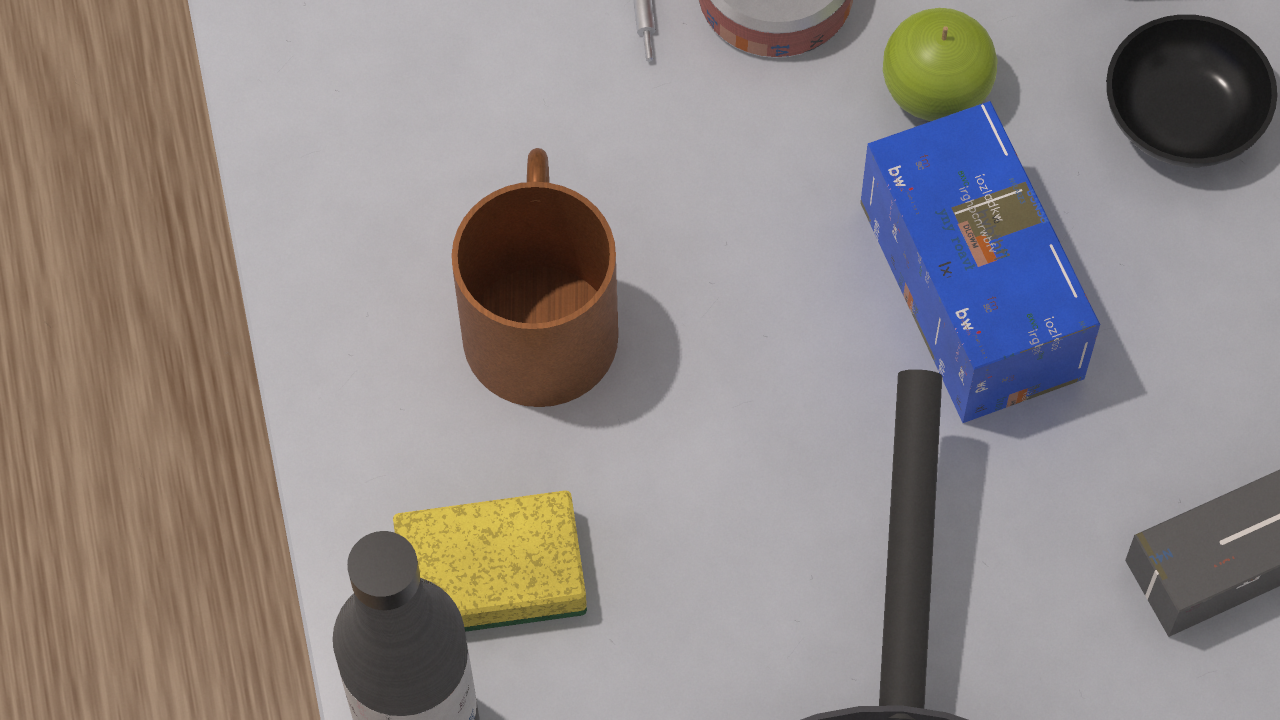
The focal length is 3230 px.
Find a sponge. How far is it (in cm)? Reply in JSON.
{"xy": [502, 558], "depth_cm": 160.0}
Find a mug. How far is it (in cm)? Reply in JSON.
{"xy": [536, 278], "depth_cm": 168.9}
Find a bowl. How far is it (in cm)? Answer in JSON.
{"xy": [1191, 90], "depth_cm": 173.2}
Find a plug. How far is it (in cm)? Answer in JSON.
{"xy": [645, 24], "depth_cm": 174.5}
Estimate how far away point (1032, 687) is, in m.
1.598
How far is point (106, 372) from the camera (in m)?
2.574
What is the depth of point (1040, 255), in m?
1.621
